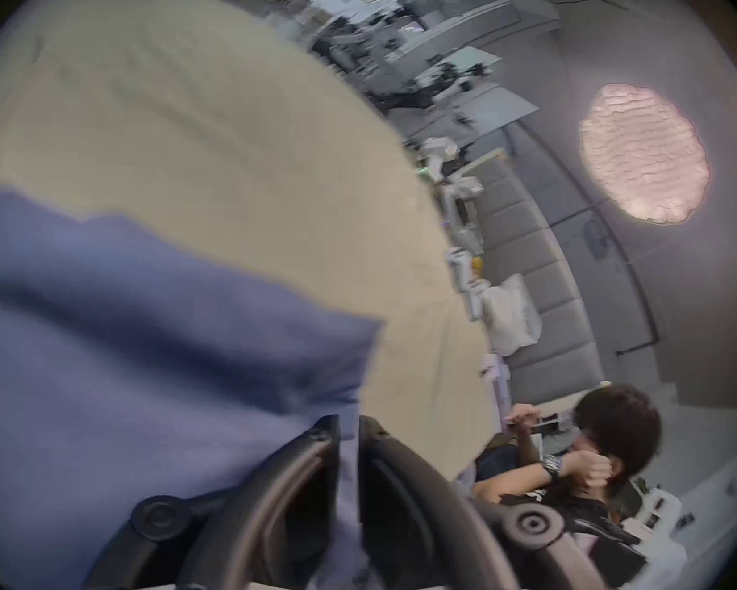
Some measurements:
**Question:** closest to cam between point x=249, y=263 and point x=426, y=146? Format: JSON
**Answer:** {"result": "point x=249, y=263"}

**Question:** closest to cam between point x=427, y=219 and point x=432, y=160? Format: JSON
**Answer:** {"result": "point x=427, y=219"}

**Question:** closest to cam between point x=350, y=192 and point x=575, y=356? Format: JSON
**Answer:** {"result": "point x=350, y=192"}

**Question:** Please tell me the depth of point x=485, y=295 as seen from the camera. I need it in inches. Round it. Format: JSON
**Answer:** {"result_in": 31}

